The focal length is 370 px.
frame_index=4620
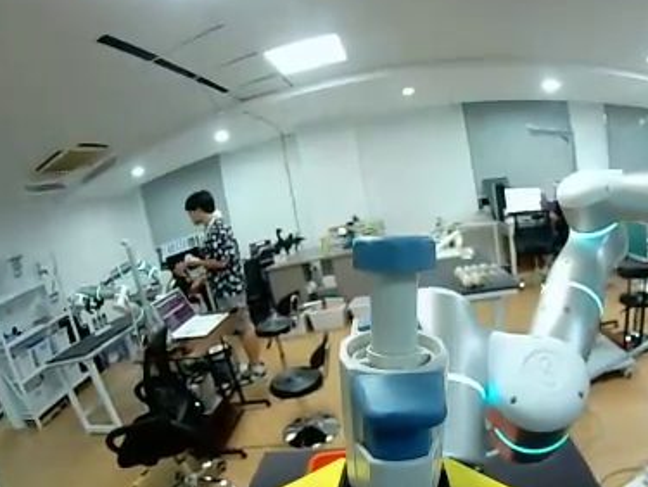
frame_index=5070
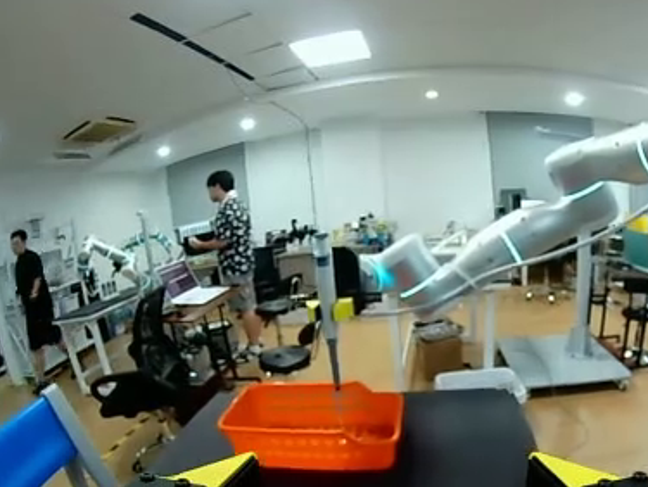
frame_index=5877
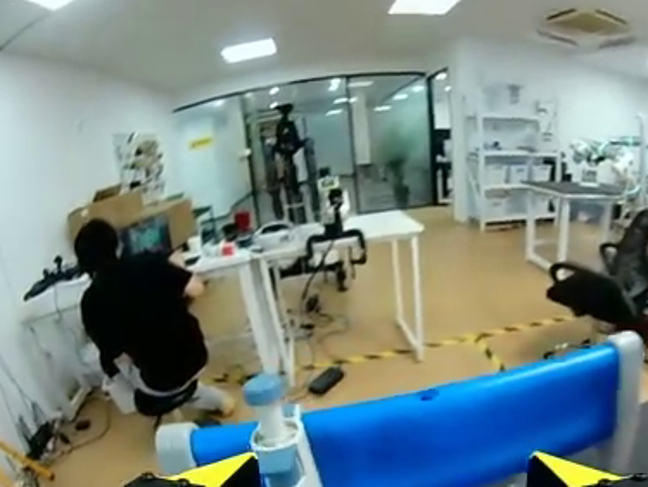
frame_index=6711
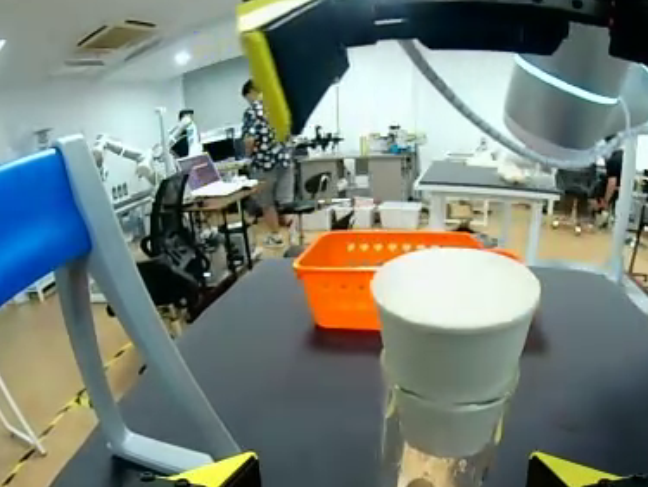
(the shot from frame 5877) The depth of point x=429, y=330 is 7.1 ft.
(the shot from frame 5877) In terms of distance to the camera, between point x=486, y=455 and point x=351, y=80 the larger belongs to point x=351, y=80.
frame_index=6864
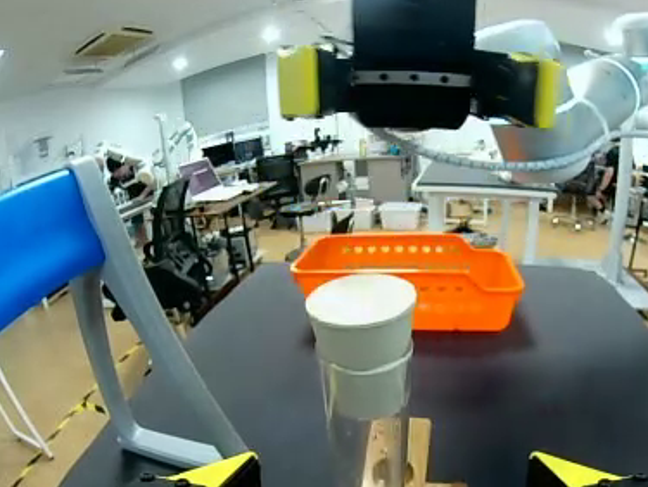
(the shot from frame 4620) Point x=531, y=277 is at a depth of 13.7 ft.
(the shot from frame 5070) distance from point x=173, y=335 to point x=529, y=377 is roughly 7.0 ft
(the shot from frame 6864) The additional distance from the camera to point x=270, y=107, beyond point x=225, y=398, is 16.7 ft.
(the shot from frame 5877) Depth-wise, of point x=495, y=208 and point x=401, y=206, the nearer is point x=495, y=208.
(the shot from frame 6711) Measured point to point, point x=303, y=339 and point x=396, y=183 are 11.3 ft apart.
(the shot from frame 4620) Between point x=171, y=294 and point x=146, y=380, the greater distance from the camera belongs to point x=171, y=294.
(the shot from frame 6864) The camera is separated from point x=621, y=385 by 0.9 ft.
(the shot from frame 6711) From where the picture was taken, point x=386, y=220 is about 11.8 ft away.
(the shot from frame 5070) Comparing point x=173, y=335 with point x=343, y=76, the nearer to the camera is point x=173, y=335.
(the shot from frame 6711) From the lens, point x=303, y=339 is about 1.5 ft away.
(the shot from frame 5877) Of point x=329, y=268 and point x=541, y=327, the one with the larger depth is point x=329, y=268.
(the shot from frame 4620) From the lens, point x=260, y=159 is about 18.1 ft away.
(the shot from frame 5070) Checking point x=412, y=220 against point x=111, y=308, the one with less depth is point x=111, y=308.
